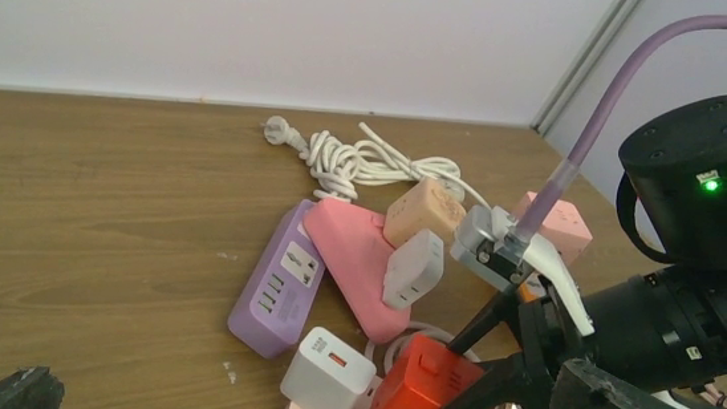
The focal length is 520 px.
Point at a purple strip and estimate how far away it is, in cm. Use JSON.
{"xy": [276, 284], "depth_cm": 42.0}
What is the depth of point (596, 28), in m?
0.858
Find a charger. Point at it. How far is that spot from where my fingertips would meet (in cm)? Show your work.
Where the fingertips would meet: at (304, 397), depth ≈ 9.5 cm
Charger: at (329, 375), depth ≈ 32.6 cm
Ahead = object depth - fingertip depth = 32.6 - 9.5 = 23.1 cm
Right of the fingertips ≈ 1.7 cm
Down from the fingertips ≈ 6.9 cm
Distance = √(ahead² + right² + down²) = √(23.1² + 1.7² + 6.9²) = 24.2 cm
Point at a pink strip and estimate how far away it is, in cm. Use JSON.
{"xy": [362, 266], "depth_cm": 44.7}
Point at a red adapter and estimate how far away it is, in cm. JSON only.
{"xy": [437, 404], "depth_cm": 29.3}
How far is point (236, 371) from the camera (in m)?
0.398
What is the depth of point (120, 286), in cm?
42.3
